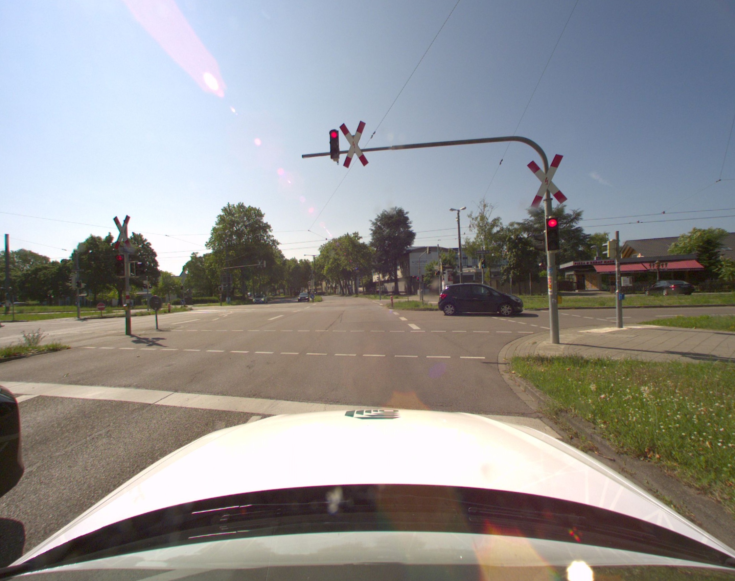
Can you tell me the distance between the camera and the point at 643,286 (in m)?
35.7

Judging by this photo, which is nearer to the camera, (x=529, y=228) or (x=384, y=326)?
(x=384, y=326)

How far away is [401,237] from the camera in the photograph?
6487 cm

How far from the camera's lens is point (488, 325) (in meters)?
12.2

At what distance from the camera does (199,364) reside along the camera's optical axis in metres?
6.82

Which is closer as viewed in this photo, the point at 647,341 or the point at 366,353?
the point at 366,353

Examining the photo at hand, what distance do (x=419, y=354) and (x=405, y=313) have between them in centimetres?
1092

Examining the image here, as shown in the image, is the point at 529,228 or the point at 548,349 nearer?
the point at 548,349

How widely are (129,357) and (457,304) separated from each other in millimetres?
13177

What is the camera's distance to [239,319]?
61.1 feet

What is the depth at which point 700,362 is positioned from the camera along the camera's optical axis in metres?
5.20

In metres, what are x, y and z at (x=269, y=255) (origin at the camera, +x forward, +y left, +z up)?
(58.36, 17.38, 6.09)

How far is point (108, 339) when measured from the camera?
11183 millimetres

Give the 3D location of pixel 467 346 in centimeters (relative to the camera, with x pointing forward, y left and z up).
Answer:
(815, -249, -137)

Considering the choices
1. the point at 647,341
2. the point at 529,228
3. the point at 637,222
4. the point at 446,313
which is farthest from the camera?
the point at 529,228

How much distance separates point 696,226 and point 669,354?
45719 mm

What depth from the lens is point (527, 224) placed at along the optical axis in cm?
6885

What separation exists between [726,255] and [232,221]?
69336 mm

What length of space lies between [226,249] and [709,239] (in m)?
62.5

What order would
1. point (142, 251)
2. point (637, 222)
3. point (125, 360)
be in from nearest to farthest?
point (125, 360) → point (637, 222) → point (142, 251)

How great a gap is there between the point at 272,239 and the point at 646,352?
61.8m

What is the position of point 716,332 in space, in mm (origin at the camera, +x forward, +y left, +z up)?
(9459, -10066, -1183)

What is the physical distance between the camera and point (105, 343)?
33.4ft
